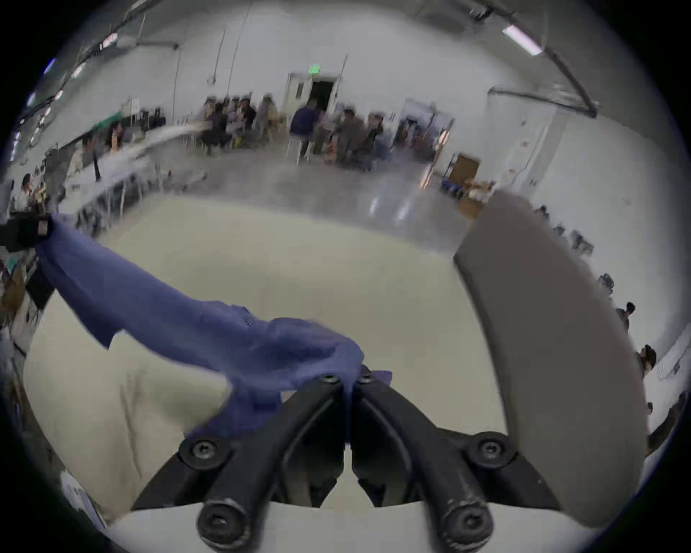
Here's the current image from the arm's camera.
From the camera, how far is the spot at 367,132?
Looks like 3.16 m.
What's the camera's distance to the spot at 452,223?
Roughly 3.07 m.
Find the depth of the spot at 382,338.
Somewhere near 0.61 m.
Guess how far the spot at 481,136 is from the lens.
4.70 m from the camera.
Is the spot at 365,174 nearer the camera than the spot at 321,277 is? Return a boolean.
false
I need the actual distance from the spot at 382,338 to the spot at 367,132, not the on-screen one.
Estimated: 3.83 m.
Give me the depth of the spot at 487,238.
0.81 m or so.
